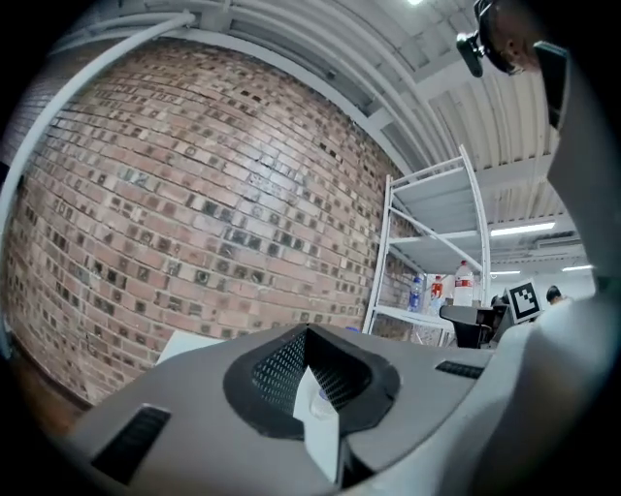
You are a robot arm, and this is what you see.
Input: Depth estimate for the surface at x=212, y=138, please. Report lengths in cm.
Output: 47.3 cm, roughly.
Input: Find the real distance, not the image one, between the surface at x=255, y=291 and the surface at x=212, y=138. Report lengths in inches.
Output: I get 26.7 in.
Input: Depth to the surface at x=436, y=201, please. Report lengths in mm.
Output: That's 923 mm.
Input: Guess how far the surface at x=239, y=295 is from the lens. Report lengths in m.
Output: Approximately 0.504 m.
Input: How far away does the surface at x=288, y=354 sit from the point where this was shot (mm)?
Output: Roughly 77 mm.
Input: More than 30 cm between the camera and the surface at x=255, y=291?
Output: yes
